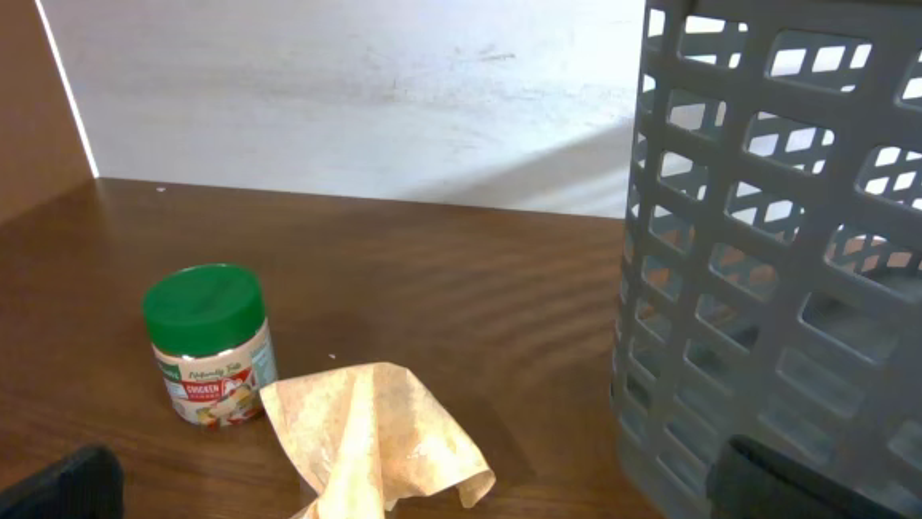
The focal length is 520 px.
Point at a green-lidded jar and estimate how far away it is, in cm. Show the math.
Location: (204, 309)
Endpoints: (195, 266), (228, 424)
Size in the image = sqrt((228 - 195)^2 + (424 - 266)^2) = 161 px
Real size: about 10.0 cm
Distance from the camera = focal length * real size / size in the image = 520 * 10.0 / 161 = 32.3 cm
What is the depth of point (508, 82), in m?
0.555
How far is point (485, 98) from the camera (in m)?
0.567
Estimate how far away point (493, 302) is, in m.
0.454
